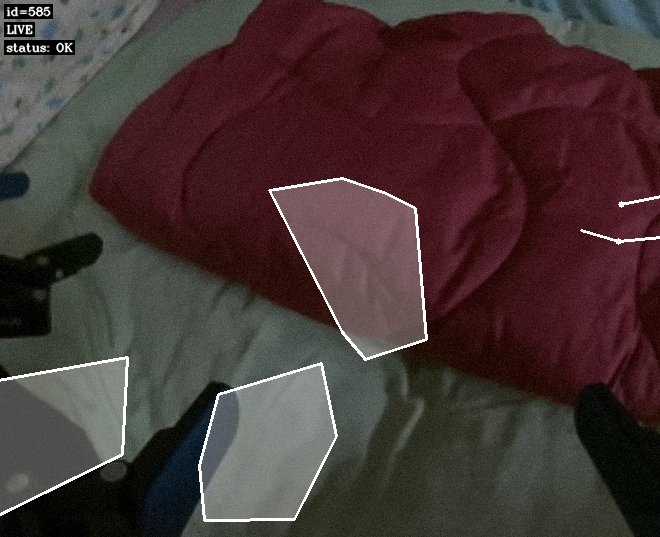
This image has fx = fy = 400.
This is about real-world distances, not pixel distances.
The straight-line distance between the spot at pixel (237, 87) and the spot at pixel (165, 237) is 12.4 centimeters.
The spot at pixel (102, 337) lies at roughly 29.0 centimeters from the camera.
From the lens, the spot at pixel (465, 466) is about 17.4 centimeters away.
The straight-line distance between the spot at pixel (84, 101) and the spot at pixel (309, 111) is 59.6 centimeters.
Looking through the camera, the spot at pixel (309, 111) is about 23.3 centimeters away.
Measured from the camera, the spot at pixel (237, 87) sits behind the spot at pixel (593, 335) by 14.5 centimeters.
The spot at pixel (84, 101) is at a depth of 58.2 centimeters.
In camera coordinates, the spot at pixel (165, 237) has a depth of 26.5 centimeters.
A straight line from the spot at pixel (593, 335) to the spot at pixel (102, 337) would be 33.5 centimeters long.
